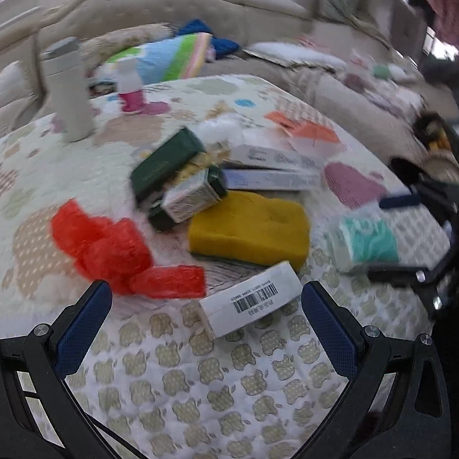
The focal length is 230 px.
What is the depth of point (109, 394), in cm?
11.5
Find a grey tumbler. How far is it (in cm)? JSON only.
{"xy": [66, 91], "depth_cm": 24.3}
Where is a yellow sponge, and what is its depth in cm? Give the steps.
Pixel: (250, 232)
Opposite edges: (190, 217), (309, 238)
Apparent span = √((309 - 190)² + (238 - 217)²) = 121 px
Real span ≈ 9.9 cm
Distance from the camera = focal length × real span / apparent span = 230 × 9.9 / 121 = 18.8 cm
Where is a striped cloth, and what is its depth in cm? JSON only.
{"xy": [165, 58], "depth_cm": 80.1}
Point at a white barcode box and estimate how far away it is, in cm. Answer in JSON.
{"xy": [250, 303], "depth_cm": 13.6}
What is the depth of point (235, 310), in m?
0.132
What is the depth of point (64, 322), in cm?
7.0
